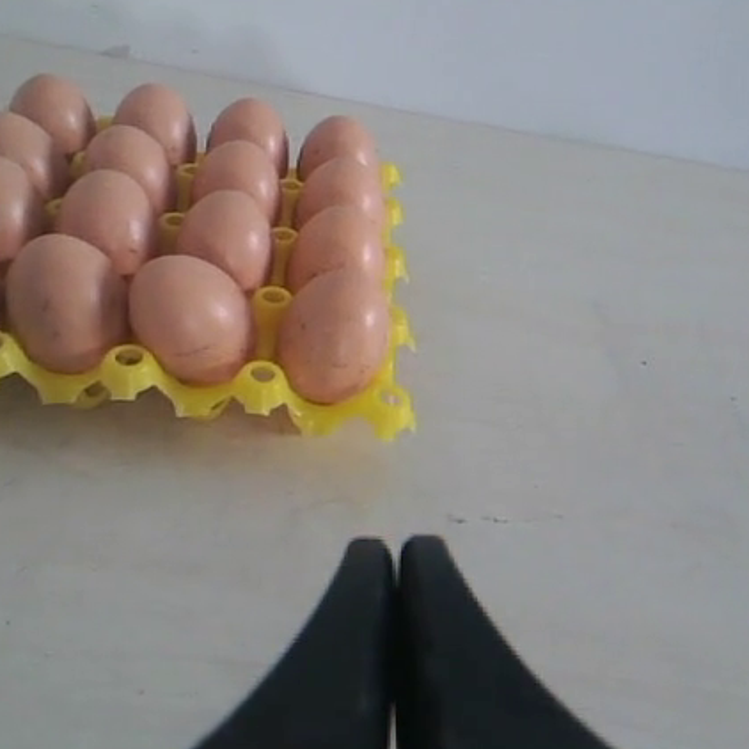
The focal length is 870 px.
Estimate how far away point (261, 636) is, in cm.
29.8
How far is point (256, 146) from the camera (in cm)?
41.6
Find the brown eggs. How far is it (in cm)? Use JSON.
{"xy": [226, 238], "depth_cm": 36.4}
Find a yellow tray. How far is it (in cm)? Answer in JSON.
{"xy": [125, 373], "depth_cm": 32.1}
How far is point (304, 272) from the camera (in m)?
0.377
